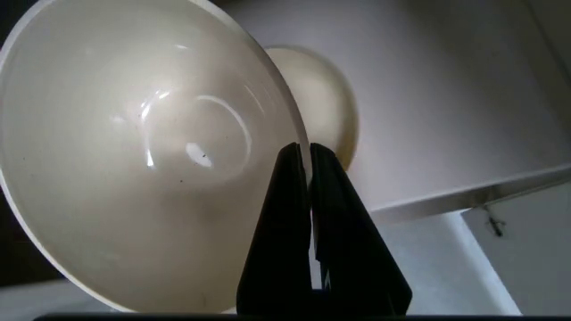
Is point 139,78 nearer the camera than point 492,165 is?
yes

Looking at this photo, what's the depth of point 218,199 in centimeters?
17.3 cm

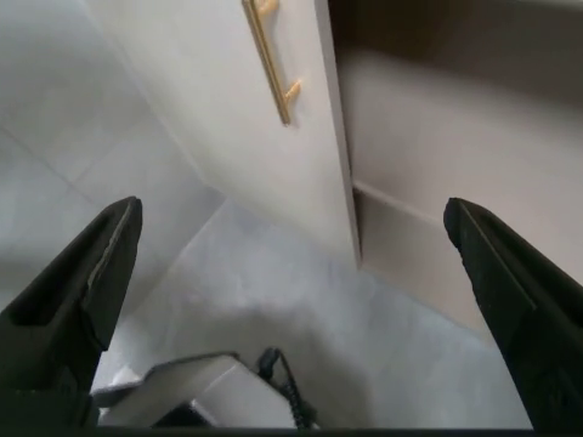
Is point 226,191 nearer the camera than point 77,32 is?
no

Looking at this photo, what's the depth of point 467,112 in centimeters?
53.1 cm

